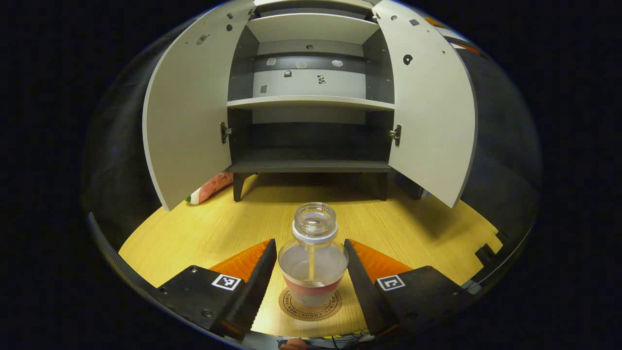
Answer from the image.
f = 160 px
### Depth comparison between the spot at pixel (x=210, y=182) and the spot at pixel (x=330, y=98): which is farther?
the spot at pixel (x=210, y=182)

### Depth comparison between the spot at pixel (x=240, y=120) and the spot at pixel (x=215, y=240): which is farther?
the spot at pixel (x=240, y=120)

### Depth comparison between the spot at pixel (x=219, y=82) and the spot at pixel (x=343, y=191): which is farther?
the spot at pixel (x=343, y=191)

